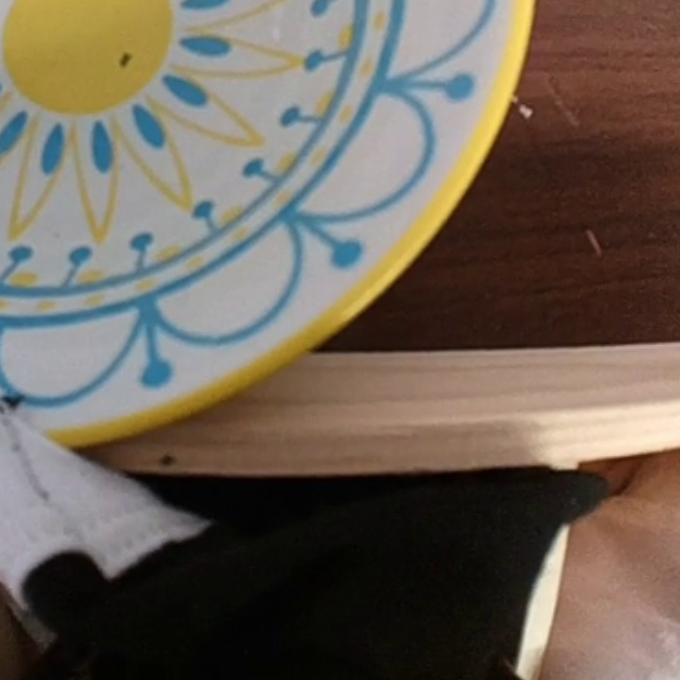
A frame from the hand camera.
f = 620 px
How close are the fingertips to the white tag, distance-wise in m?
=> 0.054
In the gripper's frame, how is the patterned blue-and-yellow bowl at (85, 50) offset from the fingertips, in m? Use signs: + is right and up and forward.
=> [-0.034, 0.079, 0.045]
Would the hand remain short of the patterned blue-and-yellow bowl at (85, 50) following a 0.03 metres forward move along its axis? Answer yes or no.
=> Yes
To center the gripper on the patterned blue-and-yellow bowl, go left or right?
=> left
